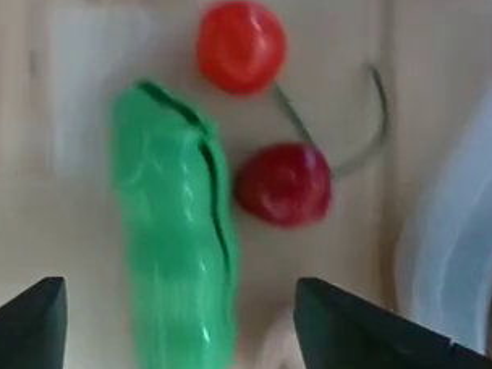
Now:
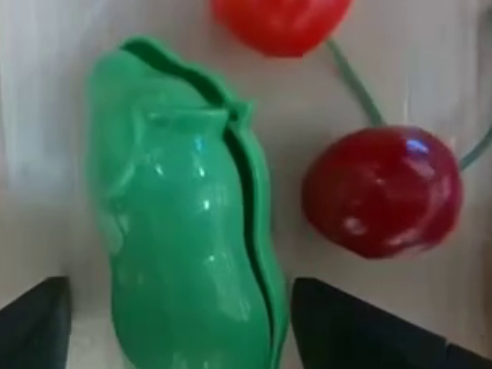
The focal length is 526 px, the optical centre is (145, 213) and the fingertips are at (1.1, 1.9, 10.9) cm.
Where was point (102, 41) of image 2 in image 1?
[123, 76]
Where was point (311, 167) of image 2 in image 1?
[242, 166]
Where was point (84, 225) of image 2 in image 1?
[107, 199]
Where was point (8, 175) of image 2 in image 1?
[54, 166]
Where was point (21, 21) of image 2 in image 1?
[69, 64]
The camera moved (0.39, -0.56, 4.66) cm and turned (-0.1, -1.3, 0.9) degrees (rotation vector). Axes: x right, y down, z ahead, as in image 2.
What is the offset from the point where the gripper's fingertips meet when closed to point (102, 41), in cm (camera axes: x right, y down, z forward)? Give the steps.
Match in image 1: (123, 76)
Lens distortion: small
Without the rotation = (123, 76) rotated by (0.1, 1.3, -0.9) degrees = (133, 75)
Shift in y = 75 − 41 = 34 px
Pixels from centre = 75 − 213 = -138 px
Depth = (focal length × move down − pixels from centre × move ahead) ÷ shift = (526 × (-0.56) − (-138) × 4.66) ÷ 34 = (-294.56 − (-643.08)) ÷ 34 = 348.52 ÷ 34 = 10.3 cm
Right of the camera = (x − centre x) × depth ÷ focal length = (102 − 145) × 10.3 ÷ 526 = -0.8 cm
Down from the camera = (y − centre y) × depth ÷ focal length = (41 − 213) × 10.3 ÷ 526 = -3.4 cm
Offset = (right, down, depth) − fingertips = (-0.8, -3.4, 10.3) − (1.1, 1.9, 10.9) = (-1.9, -5.3, -0.6) cm
Between the fingers? no
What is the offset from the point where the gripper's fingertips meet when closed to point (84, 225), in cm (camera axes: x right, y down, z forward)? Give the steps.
Match in image 1: (107, 199)
Lens distortion: small
Without the rotation = (107, 199) rotated by (0.1, 1.3, -0.9) degrees = (119, 199)
Shift in x = 119 − 84 = 35 px
Pixels from centre = 119 − 145 = -26 px
Depth = (focal length × move right − pixels from centre × move ahead) ÷ shift = (526 × 0.39 − (-26) × 4.66) ÷ 35 = (205.14 − (-121.16)) ÷ 35 = 326.3 ÷ 35 = 9.3 cm
Right of the camera = (x − centre x) × depth ÷ focal length = (84 − 145) × 9.3 ÷ 526 = -1.1 cm
Down from the camera = (y − centre y) × depth ÷ focal length = (225 − 213) × 9.3 ÷ 526 = 0.2 cm
Offset = (right, down, depth) − fingertips = (-1.1, 0.2, 9.3) − (1.1, 1.9, 10.9) = (-2.2, -1.7, -1.6) cm
Between the fingers? no
